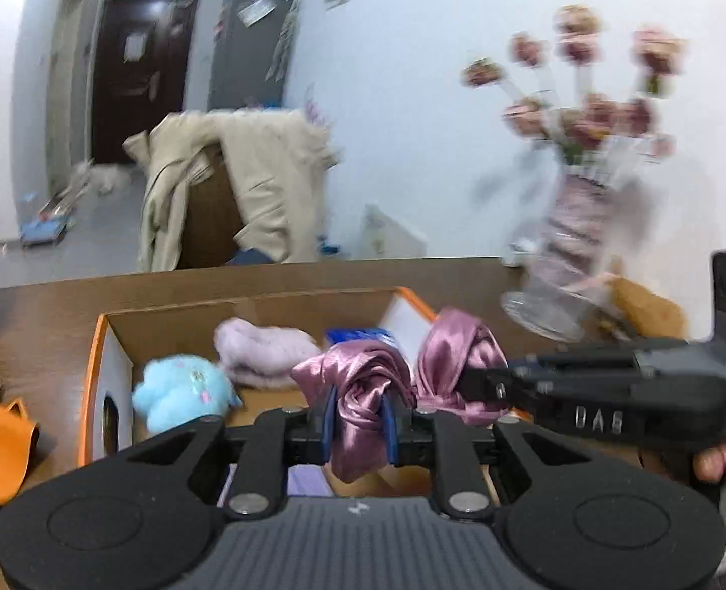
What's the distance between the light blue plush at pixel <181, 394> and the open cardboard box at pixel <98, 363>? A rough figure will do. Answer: About 8 centimeters apart.
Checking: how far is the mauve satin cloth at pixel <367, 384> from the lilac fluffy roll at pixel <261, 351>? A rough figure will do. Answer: The distance is about 21 centimeters.
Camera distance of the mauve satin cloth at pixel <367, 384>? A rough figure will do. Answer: Maybe 15 centimeters.
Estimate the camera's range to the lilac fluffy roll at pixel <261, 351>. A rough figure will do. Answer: Depth: 33 centimeters.
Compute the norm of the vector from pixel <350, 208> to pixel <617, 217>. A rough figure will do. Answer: Roughly 127 centimeters.
